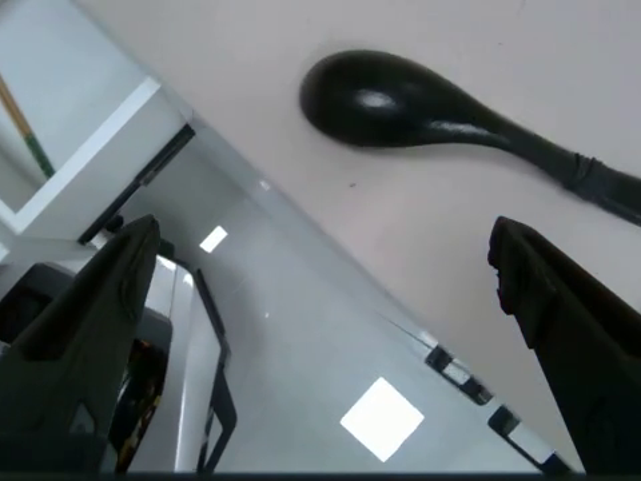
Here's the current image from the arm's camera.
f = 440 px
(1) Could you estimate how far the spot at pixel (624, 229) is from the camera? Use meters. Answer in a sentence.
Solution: The camera is separated from the spot at pixel (624, 229) by 0.209 m.
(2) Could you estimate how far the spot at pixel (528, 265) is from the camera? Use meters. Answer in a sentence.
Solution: The camera is separated from the spot at pixel (528, 265) by 0.104 m.
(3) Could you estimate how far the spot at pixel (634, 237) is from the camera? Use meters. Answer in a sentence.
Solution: The camera is separated from the spot at pixel (634, 237) by 0.203 m.
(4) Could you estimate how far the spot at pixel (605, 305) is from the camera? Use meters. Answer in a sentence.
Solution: The camera is separated from the spot at pixel (605, 305) by 0.089 m.
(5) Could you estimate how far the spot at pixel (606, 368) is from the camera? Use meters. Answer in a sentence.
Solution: The camera is separated from the spot at pixel (606, 368) by 0.078 m.
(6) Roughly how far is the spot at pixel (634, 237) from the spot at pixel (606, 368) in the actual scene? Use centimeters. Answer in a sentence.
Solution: The spot at pixel (634, 237) and the spot at pixel (606, 368) sit about 15.7 cm from each other.
